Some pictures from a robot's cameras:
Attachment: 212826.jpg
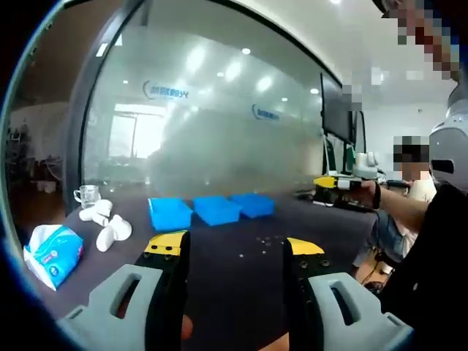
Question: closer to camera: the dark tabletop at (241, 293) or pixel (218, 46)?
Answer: the dark tabletop at (241, 293)

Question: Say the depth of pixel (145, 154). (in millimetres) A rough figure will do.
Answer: 620 millimeters

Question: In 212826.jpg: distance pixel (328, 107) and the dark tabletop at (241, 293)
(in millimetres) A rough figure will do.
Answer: 929 millimeters

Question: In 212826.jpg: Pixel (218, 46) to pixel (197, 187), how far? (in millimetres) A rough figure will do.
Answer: 861 millimeters

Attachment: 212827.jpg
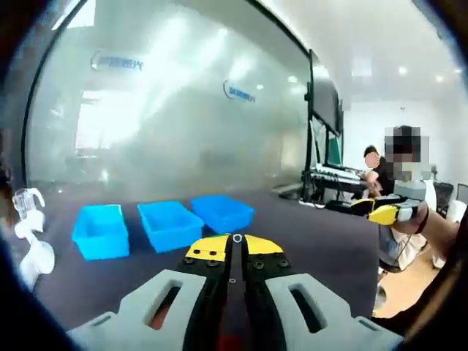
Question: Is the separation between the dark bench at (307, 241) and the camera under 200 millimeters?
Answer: no

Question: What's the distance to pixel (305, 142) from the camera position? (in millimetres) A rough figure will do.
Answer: 1431 millimeters

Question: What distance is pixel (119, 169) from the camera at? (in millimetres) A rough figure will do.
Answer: 442 millimeters

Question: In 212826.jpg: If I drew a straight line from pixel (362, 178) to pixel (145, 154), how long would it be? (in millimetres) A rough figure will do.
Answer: 814 millimeters

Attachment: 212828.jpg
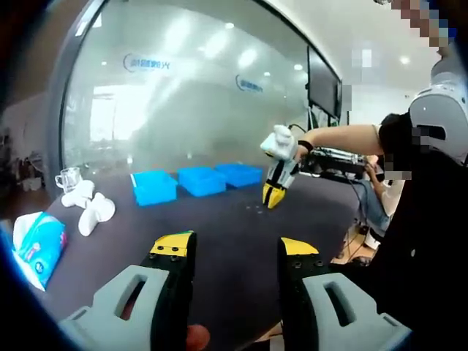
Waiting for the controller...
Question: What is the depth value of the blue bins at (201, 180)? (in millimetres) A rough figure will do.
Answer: 449 millimeters

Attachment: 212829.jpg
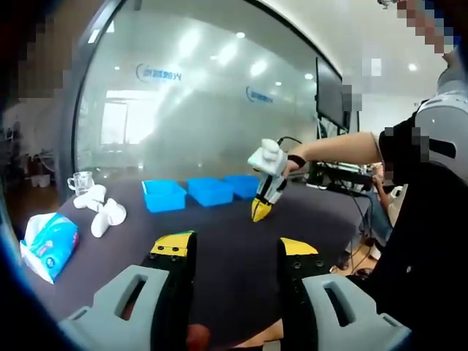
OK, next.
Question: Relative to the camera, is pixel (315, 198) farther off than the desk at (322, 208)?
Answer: yes

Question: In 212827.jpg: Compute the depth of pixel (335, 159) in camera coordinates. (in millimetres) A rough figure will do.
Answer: 1196 millimeters

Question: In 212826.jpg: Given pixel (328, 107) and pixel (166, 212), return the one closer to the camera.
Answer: pixel (166, 212)

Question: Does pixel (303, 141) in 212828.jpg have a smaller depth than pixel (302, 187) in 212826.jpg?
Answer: yes

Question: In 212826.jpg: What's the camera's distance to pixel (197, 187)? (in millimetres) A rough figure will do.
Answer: 777 millimeters

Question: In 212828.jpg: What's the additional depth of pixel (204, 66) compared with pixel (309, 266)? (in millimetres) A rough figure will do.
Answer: 614 millimeters

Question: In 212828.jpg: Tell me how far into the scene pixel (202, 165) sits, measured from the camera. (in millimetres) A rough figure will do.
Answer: 798 millimeters

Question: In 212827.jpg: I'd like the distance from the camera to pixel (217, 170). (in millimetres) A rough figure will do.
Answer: 753 millimeters

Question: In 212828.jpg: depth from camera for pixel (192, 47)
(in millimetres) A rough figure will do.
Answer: 605 millimeters

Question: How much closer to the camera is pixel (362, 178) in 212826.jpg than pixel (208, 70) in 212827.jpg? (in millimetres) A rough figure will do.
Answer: 321 millimeters

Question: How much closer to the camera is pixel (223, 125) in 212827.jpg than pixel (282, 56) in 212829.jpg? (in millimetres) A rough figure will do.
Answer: 227 millimeters

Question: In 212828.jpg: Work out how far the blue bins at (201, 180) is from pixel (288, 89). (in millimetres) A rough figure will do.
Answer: 1116 millimeters

